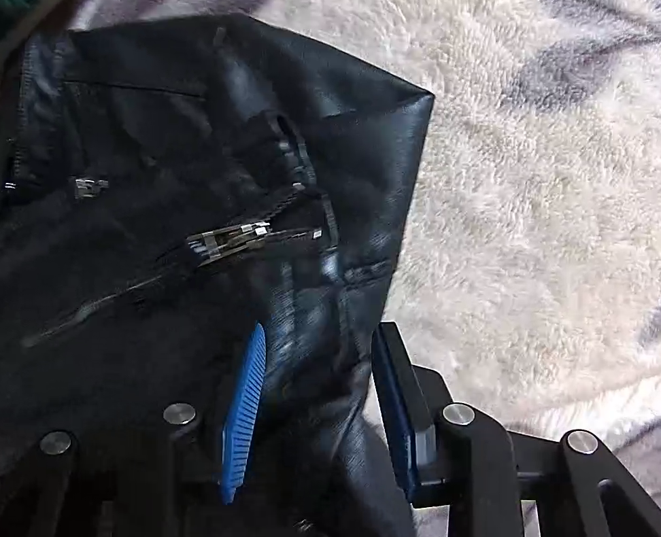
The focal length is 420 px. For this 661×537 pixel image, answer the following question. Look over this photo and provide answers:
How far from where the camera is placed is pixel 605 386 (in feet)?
0.587

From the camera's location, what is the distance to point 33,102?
0.674 feet

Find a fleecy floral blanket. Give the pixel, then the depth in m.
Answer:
[559,106], 0.161 m

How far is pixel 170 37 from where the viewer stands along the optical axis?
191mm

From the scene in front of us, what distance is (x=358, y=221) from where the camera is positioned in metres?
0.168

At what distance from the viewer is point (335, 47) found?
0.179 meters

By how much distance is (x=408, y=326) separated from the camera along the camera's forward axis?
19.7 centimetres

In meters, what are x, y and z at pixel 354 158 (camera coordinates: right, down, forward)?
(0.010, -0.044, 0.168)

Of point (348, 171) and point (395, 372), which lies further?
point (348, 171)

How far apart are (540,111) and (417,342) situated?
4.73 inches

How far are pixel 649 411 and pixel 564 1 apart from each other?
0.213 metres

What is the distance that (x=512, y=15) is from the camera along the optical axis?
0.515 ft

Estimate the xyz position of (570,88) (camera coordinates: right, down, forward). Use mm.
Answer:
(109, -78, 158)

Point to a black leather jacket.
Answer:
(158, 174)

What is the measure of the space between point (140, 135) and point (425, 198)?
15.0 cm

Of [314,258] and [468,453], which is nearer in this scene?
[468,453]

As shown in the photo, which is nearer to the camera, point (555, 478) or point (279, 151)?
point (555, 478)

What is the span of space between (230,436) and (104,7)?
11.00 inches

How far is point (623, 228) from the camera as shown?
0.538ft
